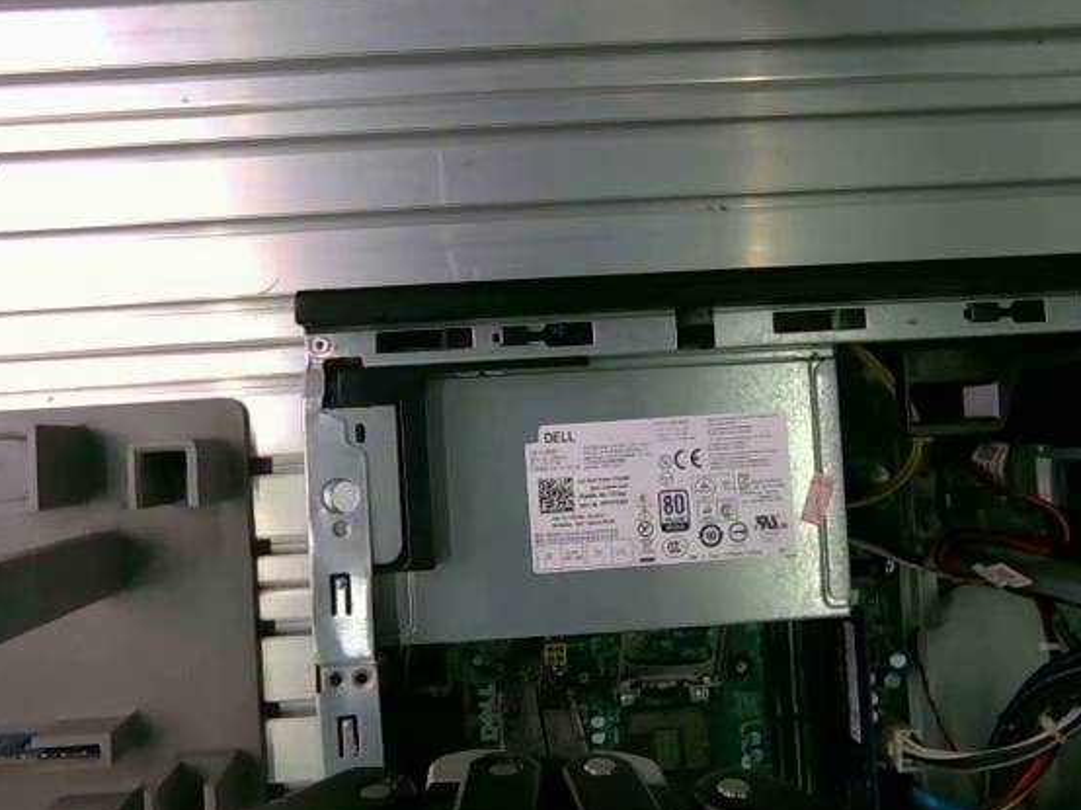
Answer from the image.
The estimate for the length of the power supply is 119 mm.
The breadth of the power supply is about 79 mm.
Relative to the camera, the power supply sits at a depth of 224 mm.
